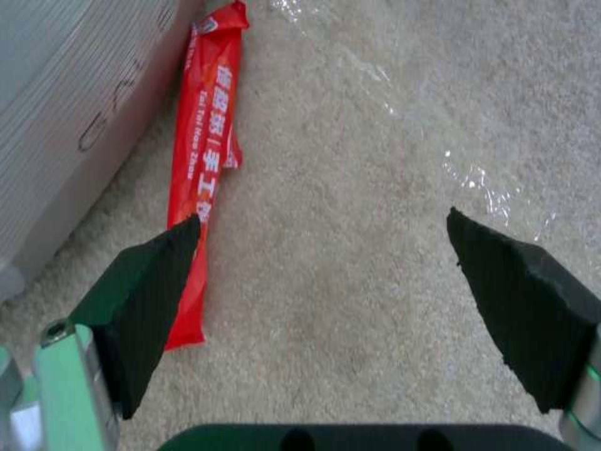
Need depth of the point at column 257, row 44 from the camera.
Answer:
11.6 inches
How much larger is the depth of the point at column 349, row 155 than that of the point at column 492, row 247?
Answer:
7.6 inches
camera to the point at column 382, row 286 distance pls
Answer:
10.7 inches
Give the depth of the point at column 275, row 92 relative to the camera.
Answer:
11.4 inches
Depth to the point at column 407, row 119, please.
Answer:
11.9 inches
What is the distance between the camera and the point at column 141, row 171?
Answer:
10.3 inches
